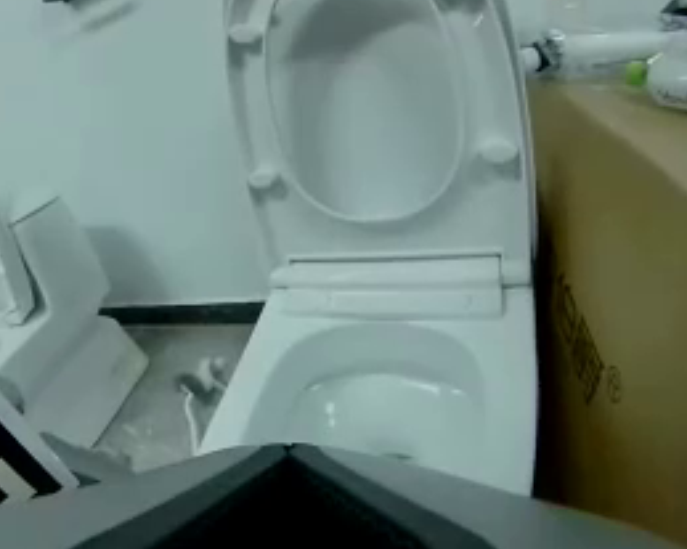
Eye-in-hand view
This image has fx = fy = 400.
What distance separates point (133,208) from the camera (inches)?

40.1 in

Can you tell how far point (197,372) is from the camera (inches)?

43.3 in

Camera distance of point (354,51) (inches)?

18.8 in

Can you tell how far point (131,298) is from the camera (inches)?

49.7 in

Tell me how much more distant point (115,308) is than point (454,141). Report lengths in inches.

31.7 in

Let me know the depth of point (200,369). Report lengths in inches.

41.2 in

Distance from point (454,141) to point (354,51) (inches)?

6.9 in

